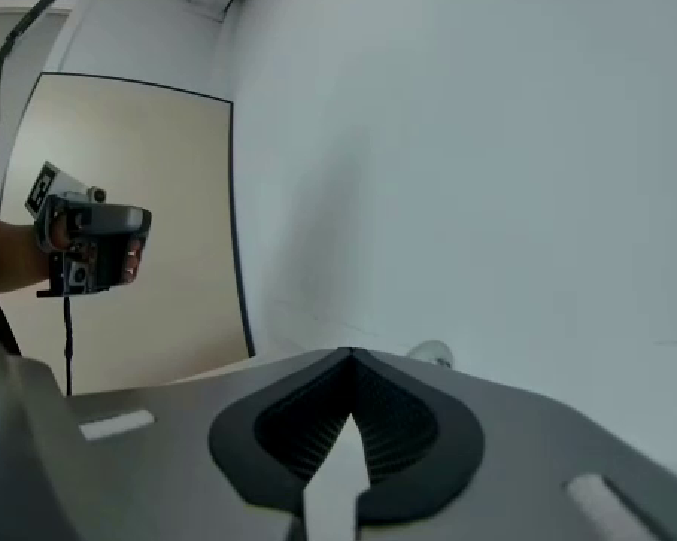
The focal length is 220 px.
| beige panel pixel | (161, 236) |
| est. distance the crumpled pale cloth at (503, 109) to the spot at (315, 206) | No crumpled pale cloth in this image. |
| less depth (the spot at (501, 282) vs the spot at (219, 169)) | The spot at (501, 282). |
